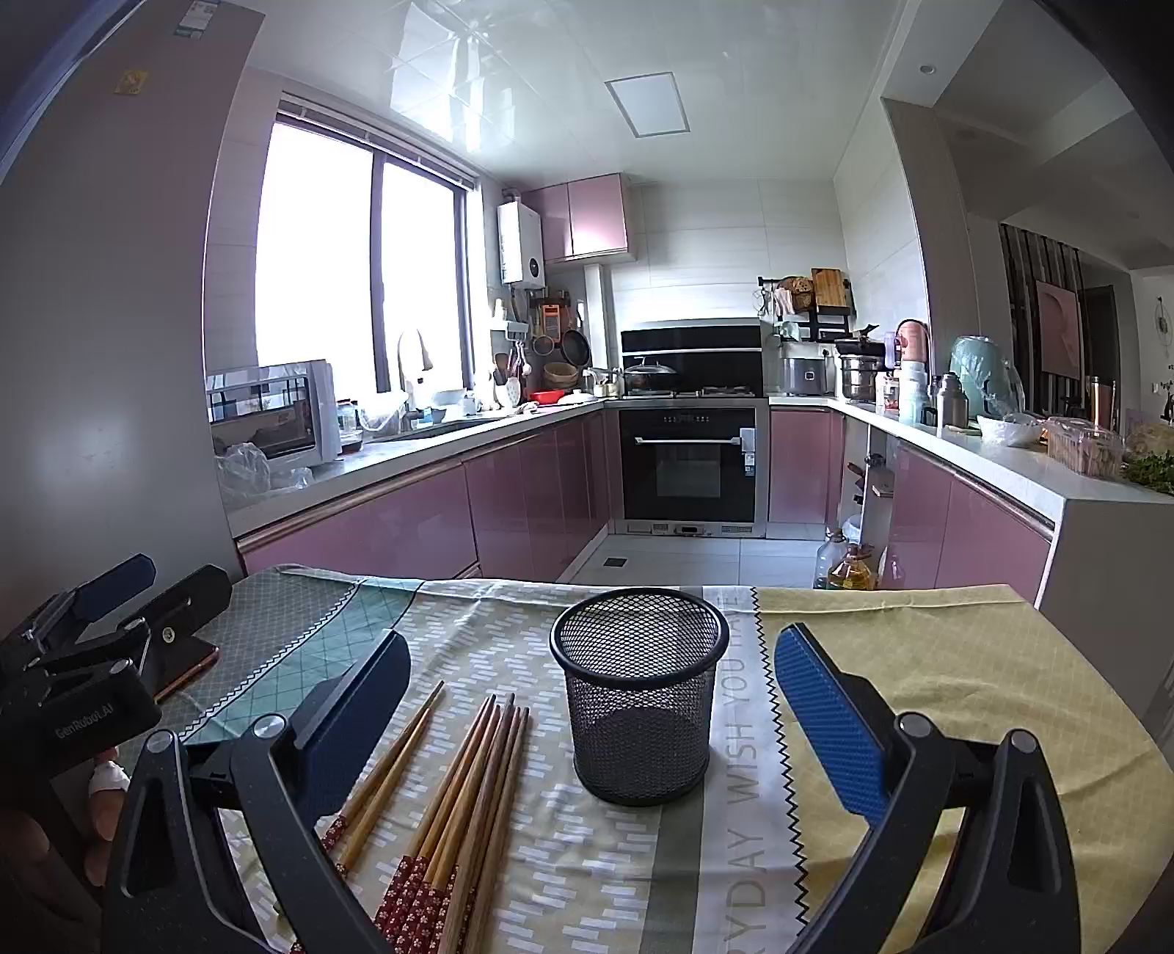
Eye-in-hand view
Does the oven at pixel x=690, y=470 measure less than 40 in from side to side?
yes

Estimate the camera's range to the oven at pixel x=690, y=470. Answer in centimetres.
243.5 cm.

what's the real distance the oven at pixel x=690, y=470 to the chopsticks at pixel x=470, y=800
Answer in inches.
Roughly 92.1 in.

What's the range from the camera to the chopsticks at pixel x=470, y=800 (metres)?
The chopsticks at pixel x=470, y=800 sits about 0.210 m away.

